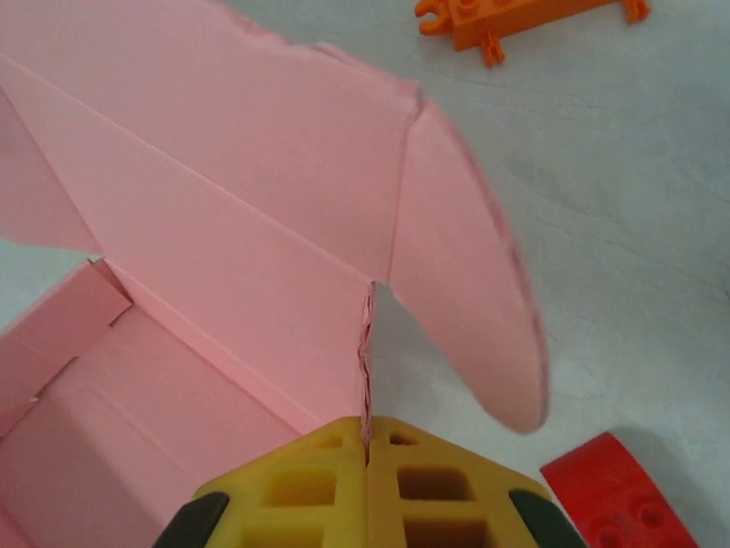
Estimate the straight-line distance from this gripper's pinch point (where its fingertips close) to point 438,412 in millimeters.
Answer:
111

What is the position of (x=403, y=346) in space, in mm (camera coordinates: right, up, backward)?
(20, -32, -204)

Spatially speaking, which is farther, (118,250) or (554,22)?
(554,22)

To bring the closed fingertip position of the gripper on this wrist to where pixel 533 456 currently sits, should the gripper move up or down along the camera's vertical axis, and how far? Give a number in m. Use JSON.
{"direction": "down", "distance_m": 0.040}

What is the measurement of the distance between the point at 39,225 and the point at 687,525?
27.9 centimetres

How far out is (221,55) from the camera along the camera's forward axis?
70 mm

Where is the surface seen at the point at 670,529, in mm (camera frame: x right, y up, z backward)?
(107, -87, -153)

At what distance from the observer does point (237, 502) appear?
0.06 metres

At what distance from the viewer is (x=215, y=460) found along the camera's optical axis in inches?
8.05

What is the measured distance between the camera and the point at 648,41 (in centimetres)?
20.1

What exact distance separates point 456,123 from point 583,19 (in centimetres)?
7.6

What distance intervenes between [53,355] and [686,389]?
11.14 inches

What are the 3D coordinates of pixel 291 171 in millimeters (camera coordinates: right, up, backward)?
(-12, 19, -80)

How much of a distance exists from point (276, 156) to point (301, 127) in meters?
0.01

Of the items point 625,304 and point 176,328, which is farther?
point 176,328

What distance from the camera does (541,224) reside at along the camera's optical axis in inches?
7.82

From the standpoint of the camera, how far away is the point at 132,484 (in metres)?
0.20

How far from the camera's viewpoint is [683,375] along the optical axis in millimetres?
177

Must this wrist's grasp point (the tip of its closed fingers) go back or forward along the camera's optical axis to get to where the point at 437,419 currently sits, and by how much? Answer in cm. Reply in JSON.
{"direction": "forward", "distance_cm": 10.2}

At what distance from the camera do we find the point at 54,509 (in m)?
0.20

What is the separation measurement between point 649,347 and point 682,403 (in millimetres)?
24

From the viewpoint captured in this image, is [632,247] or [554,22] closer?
[632,247]

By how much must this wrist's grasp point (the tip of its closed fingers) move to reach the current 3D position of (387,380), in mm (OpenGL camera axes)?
(11, -12, -110)

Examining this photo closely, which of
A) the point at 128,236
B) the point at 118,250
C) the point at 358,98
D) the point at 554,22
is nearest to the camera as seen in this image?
the point at 358,98

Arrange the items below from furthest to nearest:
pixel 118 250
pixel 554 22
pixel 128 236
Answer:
pixel 554 22
pixel 118 250
pixel 128 236

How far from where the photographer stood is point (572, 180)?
7.82 inches

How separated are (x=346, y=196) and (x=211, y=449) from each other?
17.3 centimetres
